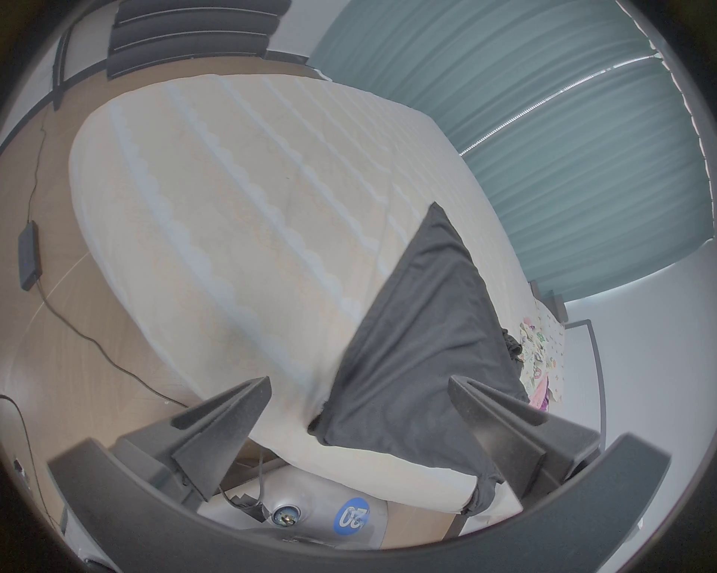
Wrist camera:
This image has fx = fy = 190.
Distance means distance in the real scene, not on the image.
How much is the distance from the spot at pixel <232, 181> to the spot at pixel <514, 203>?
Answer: 1820 mm
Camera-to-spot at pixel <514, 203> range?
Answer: 1212 mm
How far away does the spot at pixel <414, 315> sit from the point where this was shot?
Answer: 235 mm
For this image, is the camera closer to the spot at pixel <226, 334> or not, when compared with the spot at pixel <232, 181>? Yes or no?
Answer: yes
